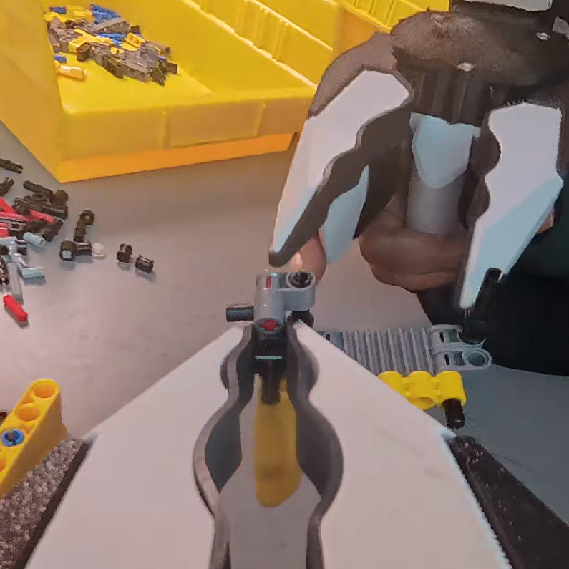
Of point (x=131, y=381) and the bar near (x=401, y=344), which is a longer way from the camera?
point (x=131, y=381)
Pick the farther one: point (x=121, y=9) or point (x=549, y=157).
point (x=121, y=9)
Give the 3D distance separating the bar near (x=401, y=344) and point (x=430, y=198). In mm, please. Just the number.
89
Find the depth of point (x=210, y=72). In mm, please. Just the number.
521
